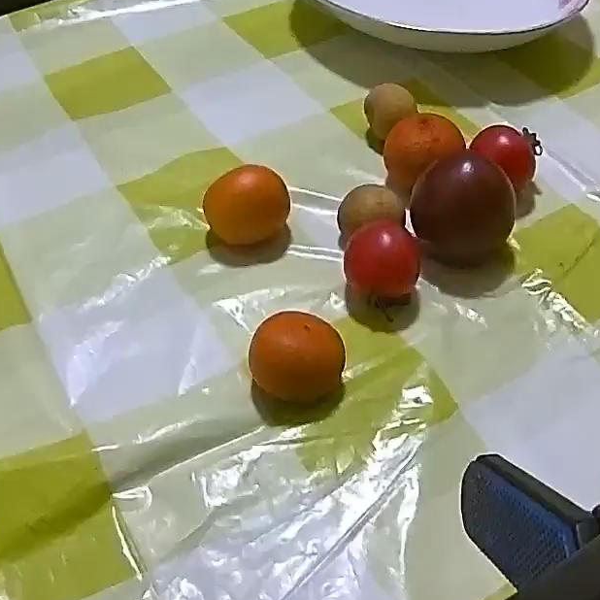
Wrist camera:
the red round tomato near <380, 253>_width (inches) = 1.1
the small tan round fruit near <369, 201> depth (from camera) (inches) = 10.4
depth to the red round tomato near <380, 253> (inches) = 9.7
